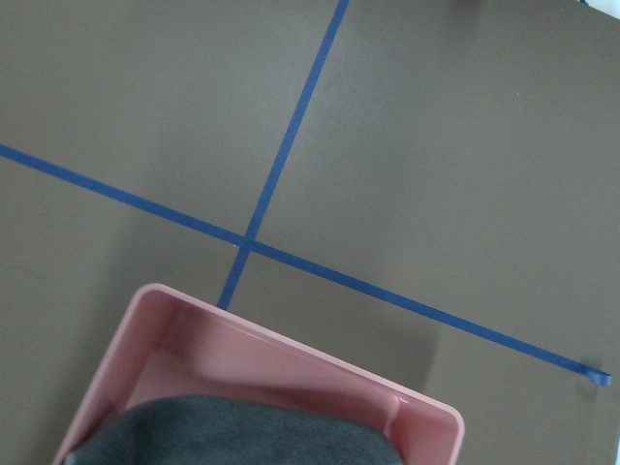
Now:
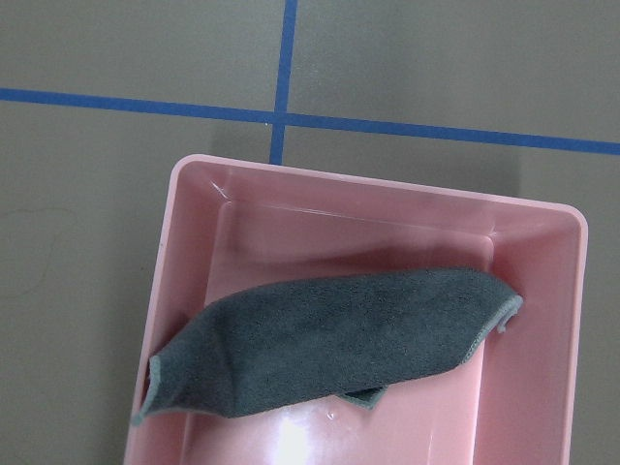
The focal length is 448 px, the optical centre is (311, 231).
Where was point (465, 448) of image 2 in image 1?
out of view
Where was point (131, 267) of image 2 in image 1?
[74, 344]
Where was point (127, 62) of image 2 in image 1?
[129, 161]
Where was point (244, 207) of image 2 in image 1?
[193, 316]
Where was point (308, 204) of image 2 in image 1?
[249, 331]
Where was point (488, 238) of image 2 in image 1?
[396, 398]
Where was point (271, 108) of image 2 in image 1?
[243, 233]
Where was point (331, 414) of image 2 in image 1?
out of view
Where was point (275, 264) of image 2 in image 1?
[205, 374]
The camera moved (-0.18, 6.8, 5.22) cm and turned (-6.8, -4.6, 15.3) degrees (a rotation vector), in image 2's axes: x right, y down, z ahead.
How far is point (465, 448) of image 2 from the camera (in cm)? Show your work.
In image 1: out of view, so can't triangulate
Estimated depth ≈ 35.1 cm
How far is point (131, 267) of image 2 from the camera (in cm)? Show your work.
In image 1: (74, 344)
Lens distortion: small
Corrected for the turn = (74, 344) rotated by (6.8, 4.6, -15.3) degrees = (152, 336)
Shift in y = 336 - 267 = 69 px
Pixels from centre = 336 - 231 = 105 px
Depth = (focal length × move down - pixels from centre × move ahead) / shift = (448 × 6.8 - 105 × 5.22) / 69 = (3046.4 - 548.1) / 69 = 2498.3 / 69 = 36.2 cm
